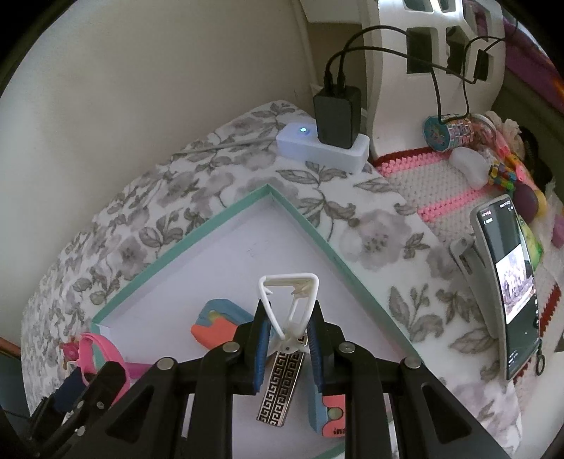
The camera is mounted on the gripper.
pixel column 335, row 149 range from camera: 221 millimeters.
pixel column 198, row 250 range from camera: 217 millimeters.
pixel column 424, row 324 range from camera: 146 millimeters.
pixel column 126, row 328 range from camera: 197 millimeters.
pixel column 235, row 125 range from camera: 345 millimeters.
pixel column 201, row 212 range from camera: 251 millimeters.
